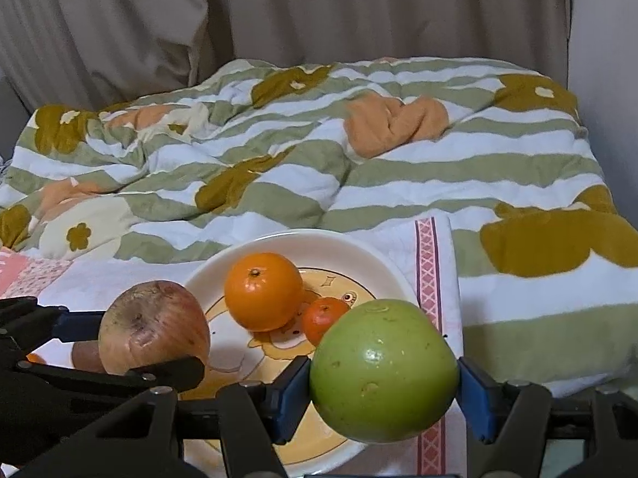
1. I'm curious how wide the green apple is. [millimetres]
47 millimeters
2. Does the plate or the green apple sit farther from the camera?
the plate
